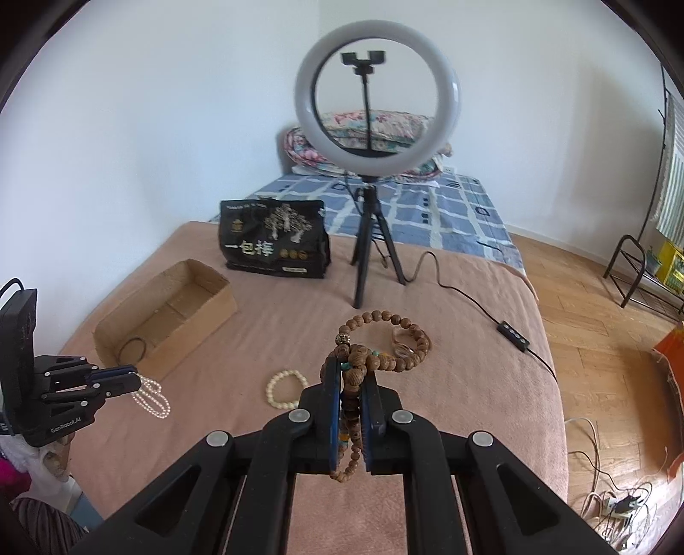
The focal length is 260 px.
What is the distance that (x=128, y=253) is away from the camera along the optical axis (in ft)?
1.731

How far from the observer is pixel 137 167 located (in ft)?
1.554

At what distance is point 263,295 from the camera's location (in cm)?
48.1

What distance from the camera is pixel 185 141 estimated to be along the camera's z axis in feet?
1.952

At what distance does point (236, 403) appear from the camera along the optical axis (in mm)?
310

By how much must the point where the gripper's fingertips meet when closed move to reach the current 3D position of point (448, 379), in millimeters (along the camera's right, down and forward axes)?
(148, 82, 212)

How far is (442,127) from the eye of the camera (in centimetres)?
26.8

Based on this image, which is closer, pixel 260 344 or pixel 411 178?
pixel 260 344

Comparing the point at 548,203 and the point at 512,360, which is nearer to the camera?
the point at 512,360

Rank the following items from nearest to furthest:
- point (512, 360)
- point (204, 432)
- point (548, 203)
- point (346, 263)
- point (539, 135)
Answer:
1. point (204, 432)
2. point (512, 360)
3. point (346, 263)
4. point (539, 135)
5. point (548, 203)

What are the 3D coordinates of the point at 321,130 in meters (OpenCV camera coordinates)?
(-0.036, -0.263, 0.358)

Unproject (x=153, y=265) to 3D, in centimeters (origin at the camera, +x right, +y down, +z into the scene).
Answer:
(-50.8, -8.2, 56.4)

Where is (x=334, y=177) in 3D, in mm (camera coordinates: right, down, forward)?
(-45, -547, 1123)

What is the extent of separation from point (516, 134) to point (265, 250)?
1553 mm

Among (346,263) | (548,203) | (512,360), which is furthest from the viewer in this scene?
(548,203)

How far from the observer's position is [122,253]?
0.509m

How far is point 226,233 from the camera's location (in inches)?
19.99

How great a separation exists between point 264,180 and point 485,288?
1009 millimetres

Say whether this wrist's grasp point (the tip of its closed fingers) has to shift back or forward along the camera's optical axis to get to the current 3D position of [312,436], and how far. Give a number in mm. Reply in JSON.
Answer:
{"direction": "back", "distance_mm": 58}

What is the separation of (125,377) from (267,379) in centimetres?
20.0

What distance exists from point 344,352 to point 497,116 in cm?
166.4

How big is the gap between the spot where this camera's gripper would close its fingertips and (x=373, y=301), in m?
0.349

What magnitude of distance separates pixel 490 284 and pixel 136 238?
0.900 metres

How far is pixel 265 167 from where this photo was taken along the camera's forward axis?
1049 millimetres

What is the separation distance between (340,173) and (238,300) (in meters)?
0.882

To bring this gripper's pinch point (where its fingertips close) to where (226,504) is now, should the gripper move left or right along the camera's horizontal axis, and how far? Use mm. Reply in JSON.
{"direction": "left", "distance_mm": 32}

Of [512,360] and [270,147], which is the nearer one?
[512,360]
